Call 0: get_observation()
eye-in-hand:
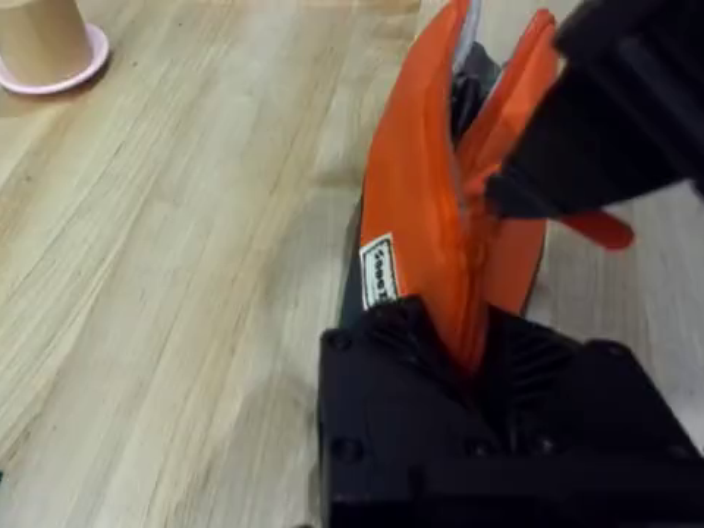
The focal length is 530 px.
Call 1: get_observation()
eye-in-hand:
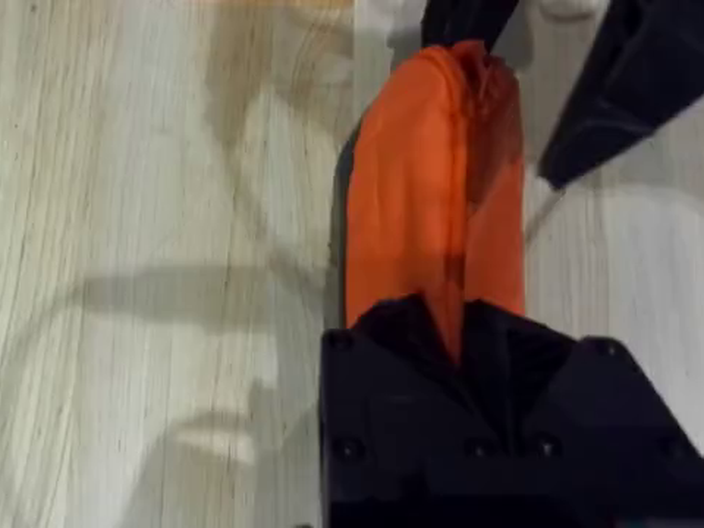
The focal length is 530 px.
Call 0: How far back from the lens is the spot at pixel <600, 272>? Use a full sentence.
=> The camera sees the spot at pixel <600, 272> at a depth of 0.288 m.
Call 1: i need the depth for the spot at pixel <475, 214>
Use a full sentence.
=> The spot at pixel <475, 214> sits 0.214 m from the camera.
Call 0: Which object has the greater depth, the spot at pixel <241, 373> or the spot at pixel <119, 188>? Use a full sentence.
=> Seen from the camera, of the spot at pixel <241, 373> and the spot at pixel <119, 188> the further one is the spot at pixel <119, 188>.
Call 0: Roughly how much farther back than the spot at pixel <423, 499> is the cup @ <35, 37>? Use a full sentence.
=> The depth of the cup @ <35, 37> minus the depth of the spot at pixel <423, 499> comes out to 0.220 m.
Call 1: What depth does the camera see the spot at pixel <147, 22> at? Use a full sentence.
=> Looking through the camera, the spot at pixel <147, 22> is about 0.288 m away.
